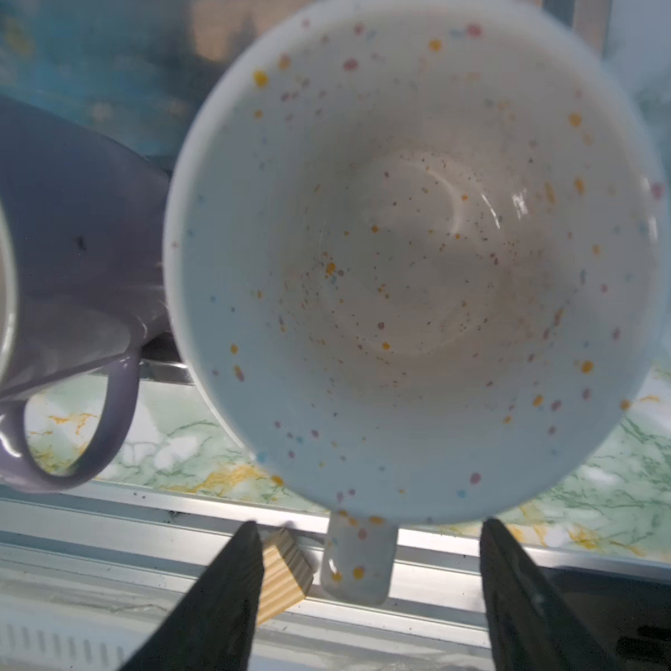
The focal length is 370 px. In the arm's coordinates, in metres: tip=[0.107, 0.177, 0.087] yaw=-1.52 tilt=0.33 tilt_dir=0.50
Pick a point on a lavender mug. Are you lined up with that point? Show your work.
Lavender mug: at (32, 280)
Where the gripper would land: (362, 541)
Gap right in the picture ≈ -0.079 m
Gap up in the picture ≈ 0.060 m
Picture right, in the arm's axes = (cos(yaw), sin(yaw)) = (cos(-1.52), sin(-1.52)) = (0.051, -0.999)
Picture up, in the arm's axes = (-sin(yaw), cos(yaw)) = (0.999, 0.051)
Move = gap right × picture right + gap up × picture up = -0.079 × (0.051, -0.999) + 0.060 × (0.999, 0.051) = (0.056, 0.082) m
Target = tip + move = (0.107, 0.177) + (0.056, 0.082) = (0.163, 0.259) m
Length of the move = √(0.056² + 0.082²) = 0.099 m
Lined up (within 0.02 m)? 0.099 ≥ 0.02, so no
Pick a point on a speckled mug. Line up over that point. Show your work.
Speckled mug: at (419, 229)
Where the gripper would land: (362, 541)
Gap right in the picture ≈ 0.012 m
Gap up in the picture ≈ 0.076 m
Picture right, in the arm's axes = (cos(yaw), sin(yaw)) = (cos(-1.52), sin(-1.52)) = (0.051, -0.999)
Picture up, in the arm's axes = (-sin(yaw), cos(yaw)) = (0.999, 0.051)
Move = gap right × picture right + gap up × picture up = 0.012 × (0.051, -0.999) + 0.076 × (0.999, 0.051) = (0.077, -0.008) m
Target = tip + move = (0.107, 0.177) + (0.077, -0.008) = (0.184, 0.169) m
Length of the move = √(0.077² + (-0.008)²) = 0.077 m
Already lined up (within 0.02 m)? 0.077 ≥ 0.02, so no
